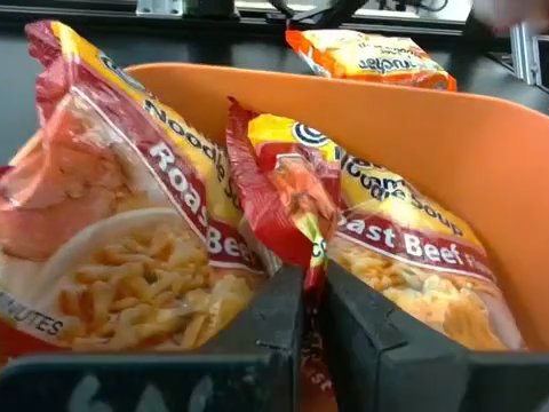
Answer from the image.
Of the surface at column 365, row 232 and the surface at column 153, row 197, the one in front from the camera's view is the surface at column 153, row 197.
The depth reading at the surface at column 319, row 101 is 6.7 inches.
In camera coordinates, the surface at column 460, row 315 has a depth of 4.7 inches.
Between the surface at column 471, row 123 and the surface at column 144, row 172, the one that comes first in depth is the surface at column 144, row 172.
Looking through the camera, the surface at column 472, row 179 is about 7.5 inches away.
